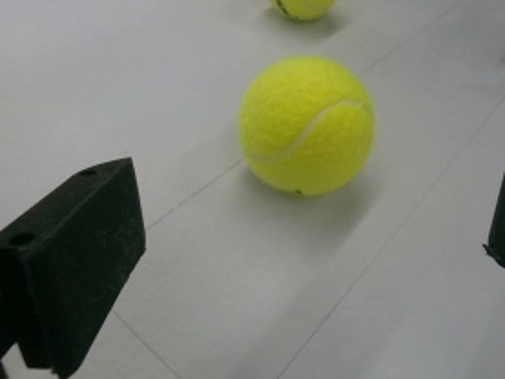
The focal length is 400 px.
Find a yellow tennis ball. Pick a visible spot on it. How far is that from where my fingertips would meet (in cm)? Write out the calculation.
Where the fingertips would meet: at (308, 194), depth ≈ 10.8 cm
Yellow tennis ball: at (307, 122), depth ≈ 16.5 cm
Ahead = object depth - fingertip depth = 16.5 - 10.8 = 5.7 cm
Right of the fingertips ≈ 0.2 cm
Down from the fingertips ≈ -3.2 cm
Straight-line distance = √(ahead² + right² + down²) = √(5.7² + 0.2² + (-3.2)²) = 6.5 cm
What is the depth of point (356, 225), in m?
0.201
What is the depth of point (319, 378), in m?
0.150
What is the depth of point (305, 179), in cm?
17.7
